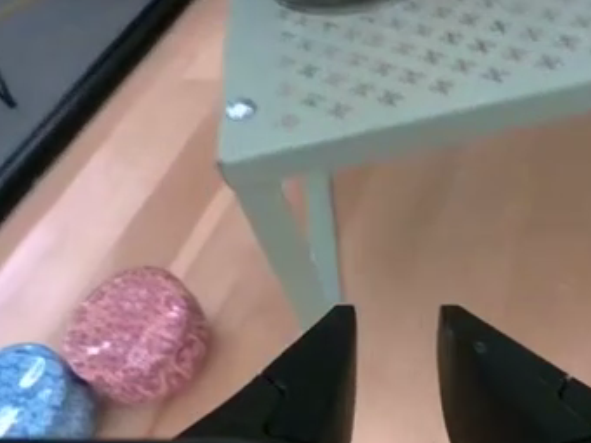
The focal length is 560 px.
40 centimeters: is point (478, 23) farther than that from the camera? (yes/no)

No.

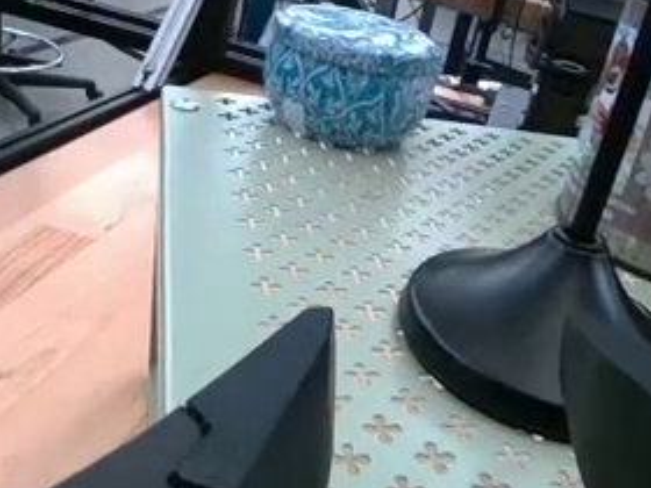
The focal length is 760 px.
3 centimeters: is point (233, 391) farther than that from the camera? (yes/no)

Yes.

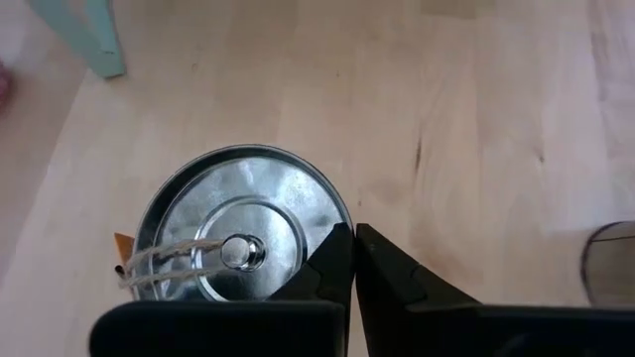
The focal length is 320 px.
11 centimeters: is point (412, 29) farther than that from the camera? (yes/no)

Yes.

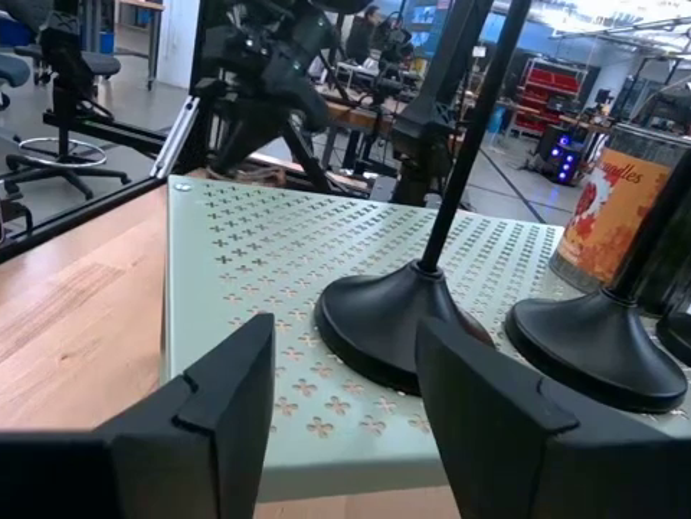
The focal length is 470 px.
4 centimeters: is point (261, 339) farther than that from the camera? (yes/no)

Yes.

